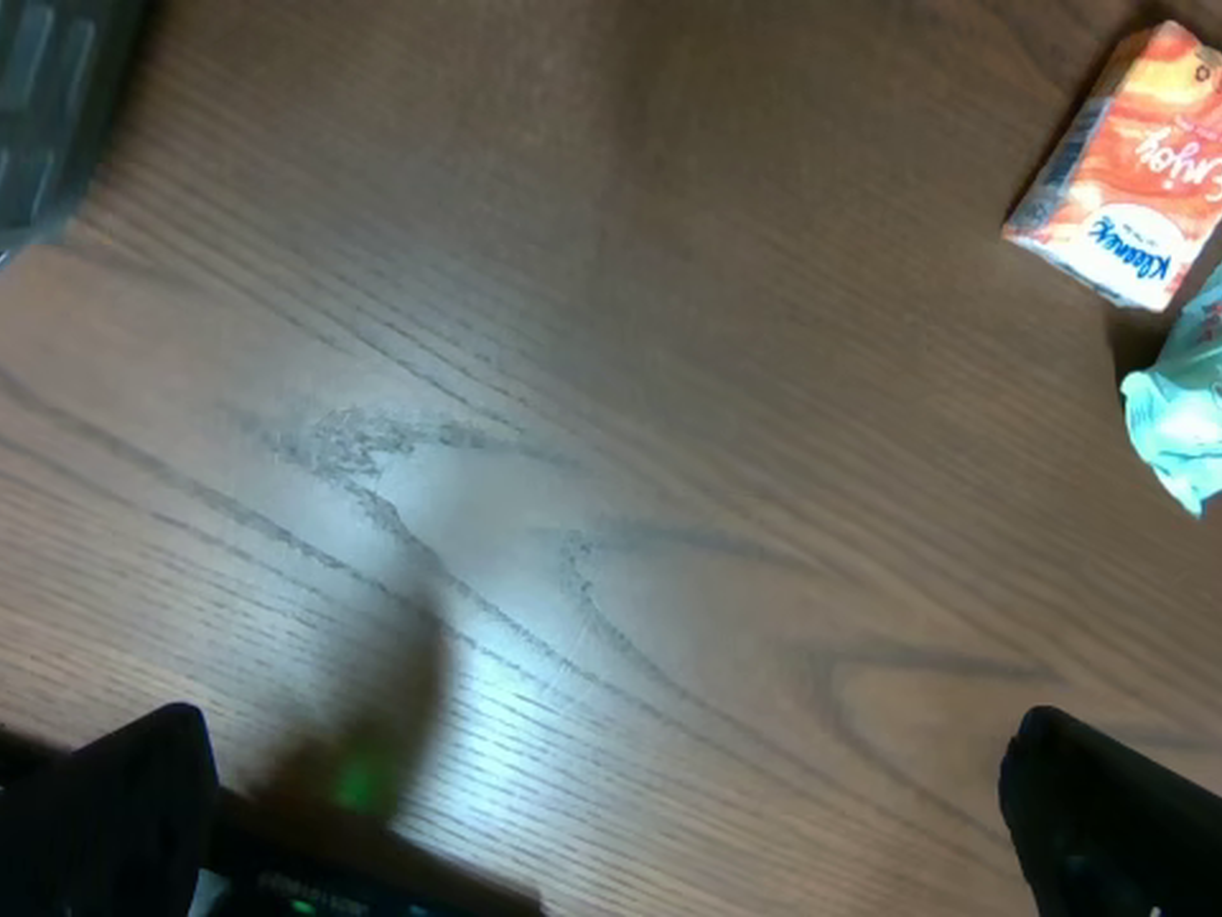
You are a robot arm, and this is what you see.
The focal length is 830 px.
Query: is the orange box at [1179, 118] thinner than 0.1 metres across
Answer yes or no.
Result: yes
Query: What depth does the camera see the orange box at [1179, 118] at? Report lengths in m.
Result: 0.251
